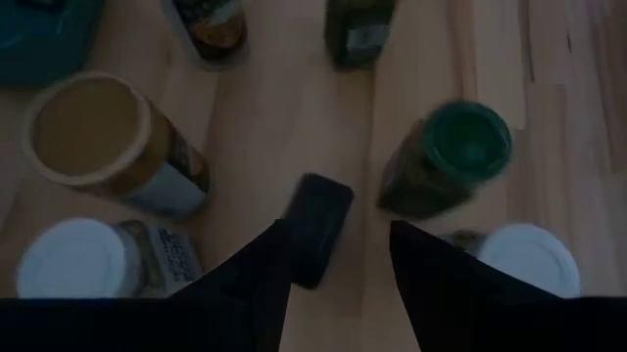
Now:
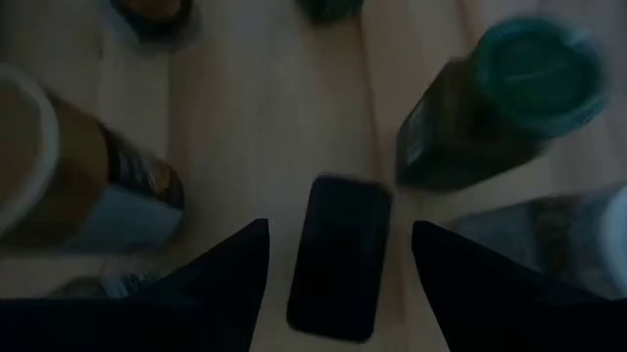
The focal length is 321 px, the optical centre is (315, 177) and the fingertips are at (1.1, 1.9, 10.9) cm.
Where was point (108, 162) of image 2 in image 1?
[169, 148]
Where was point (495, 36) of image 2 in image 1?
[443, 112]
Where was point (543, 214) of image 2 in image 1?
[458, 240]
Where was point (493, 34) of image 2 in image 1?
[443, 110]
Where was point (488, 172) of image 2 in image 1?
[438, 206]
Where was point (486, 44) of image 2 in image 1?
[437, 116]
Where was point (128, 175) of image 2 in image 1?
[178, 159]
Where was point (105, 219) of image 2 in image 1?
[157, 185]
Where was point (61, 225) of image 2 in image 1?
[134, 182]
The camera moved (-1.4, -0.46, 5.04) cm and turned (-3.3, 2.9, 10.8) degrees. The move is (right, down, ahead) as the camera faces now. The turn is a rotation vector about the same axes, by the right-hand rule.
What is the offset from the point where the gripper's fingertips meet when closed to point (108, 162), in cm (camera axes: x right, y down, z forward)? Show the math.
Same point in image 1: (169, 148)
Lens distortion: small
Without the rotation = (169, 148) rotated by (3.3, -2.9, -10.8) degrees = (144, 159)
Parallax in x = 144 - 108 = 36 px
Pixels from centre = 144 - 315 = -171 px
Depth = (focal length · move right - pixels from centre · move ahead) / parallax = (321 · (-1.4) - (-171) · 5.04) / 36 = (-449.4 - (-861.84)) / 36 = 412.44 / 36 = 11.5 cm
Right of the camera = (x - centre x) · depth / focal length = (108 - 315) · 11.5 / 321 = -7.4 cm
Down from the camera = (y - centre y) · depth / focal length = (162 - 177) · 11.5 / 321 = -0.5 cm
Offset = (right, down, depth) - fingertips = (-7.4, -0.5, 11.5) - (1.1, 1.9, 10.9) = (-8.5, -2.4, 0.6) cm
Between the fingers? no
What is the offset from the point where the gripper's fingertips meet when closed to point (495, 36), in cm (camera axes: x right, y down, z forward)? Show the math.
Same point in image 1: (443, 112)
Lens distortion: small
Without the rotation = (443, 112) rotated by (3.3, -2.9, -10.8) degrees = (410, 73)
Parallax in x = 410 - 495 = -85 px
Pixels from centre = 410 - 315 = 95 px
Depth = (focal length · move right - pixels from centre · move ahead) / parallax = (321 · (-1.4) - 95 · 5.04) / (-85) = (-449.4 - 478.8) / (-85) = -928.2 / (-85) = 10.9 cm
Right of the camera = (x - centre x) · depth / focal length = (495 - 315) · 10.9 / 321 = 6.1 cm
Down from the camera = (y - centre y) · depth / focal length = (36 - 177) · 10.9 / 321 = -4.8 cm
Offset = (right, down, depth) - fingertips = (6.1, -4.8, 10.9) - (1.1, 1.9, 10.9) = (5.0, -6.7, 0.0) cm
Between the fingers? no
